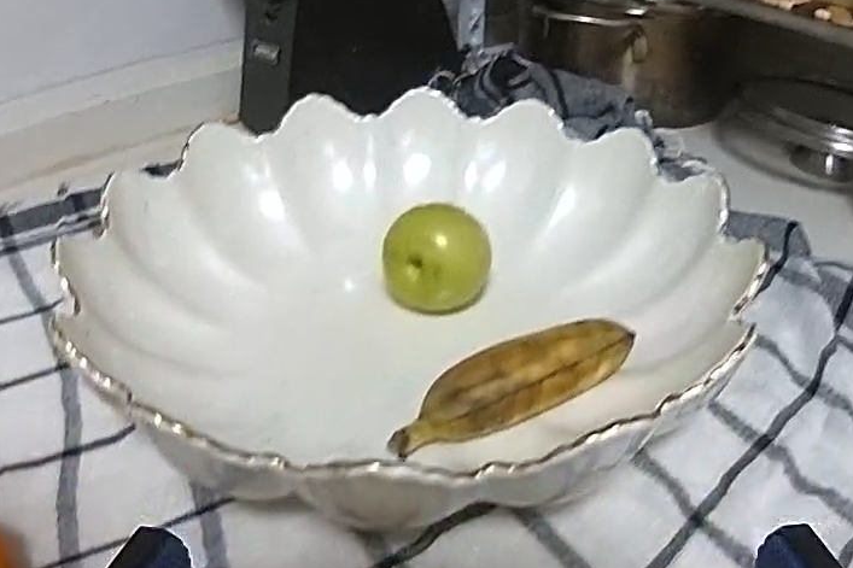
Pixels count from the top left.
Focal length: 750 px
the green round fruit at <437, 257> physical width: 4.8 cm
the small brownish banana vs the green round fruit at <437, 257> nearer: The small brownish banana
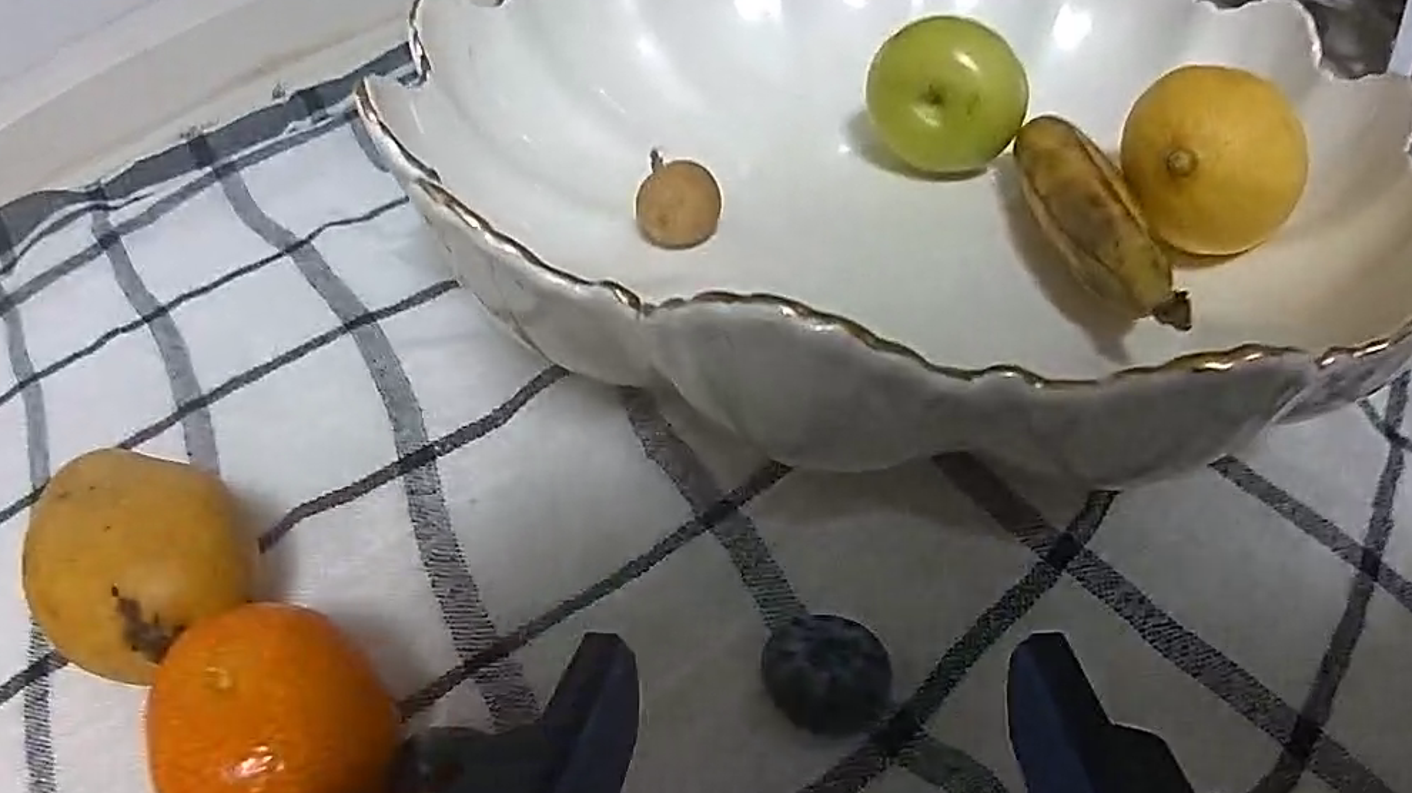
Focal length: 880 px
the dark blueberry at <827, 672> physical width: 2.1 cm
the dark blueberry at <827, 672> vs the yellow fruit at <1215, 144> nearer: The dark blueberry
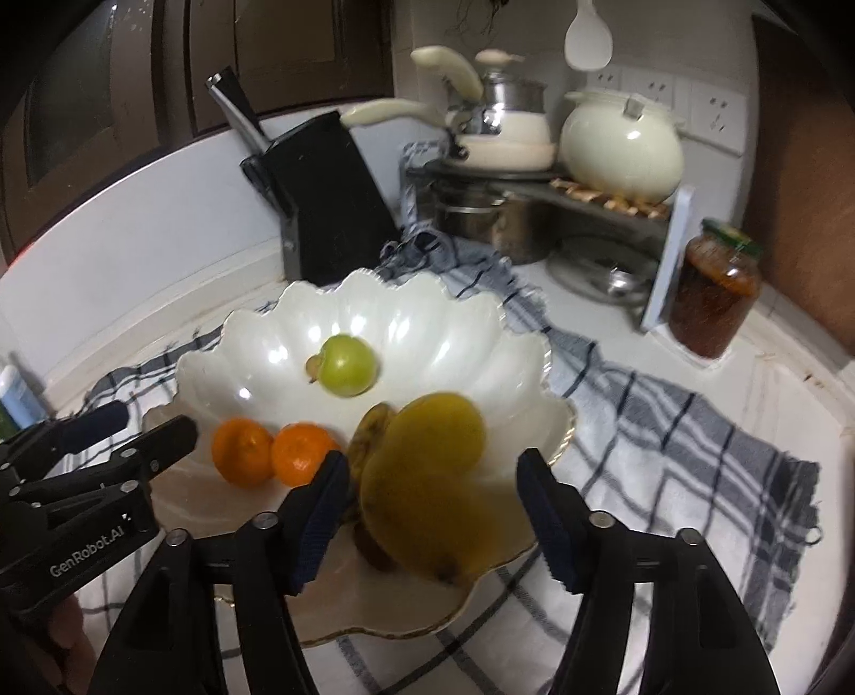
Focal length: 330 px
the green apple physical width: 4.8 cm
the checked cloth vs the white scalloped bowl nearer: The checked cloth
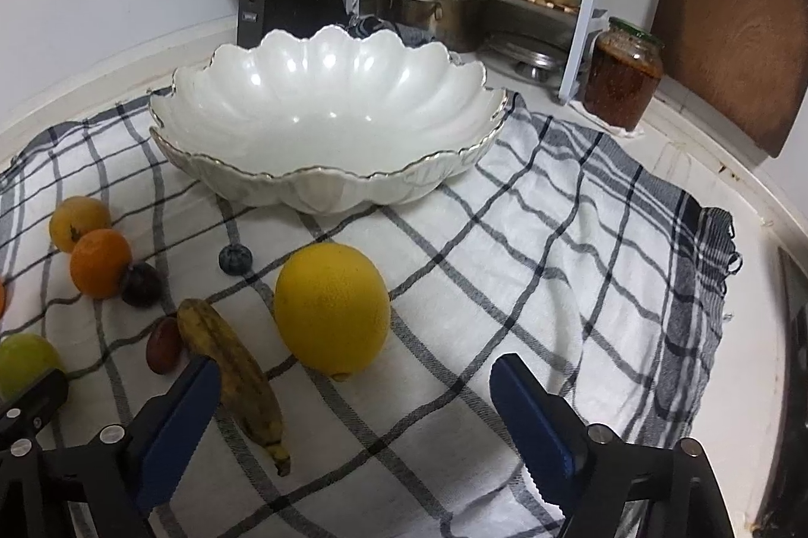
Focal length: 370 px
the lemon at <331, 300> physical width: 5.2 cm
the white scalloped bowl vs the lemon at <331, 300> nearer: The lemon
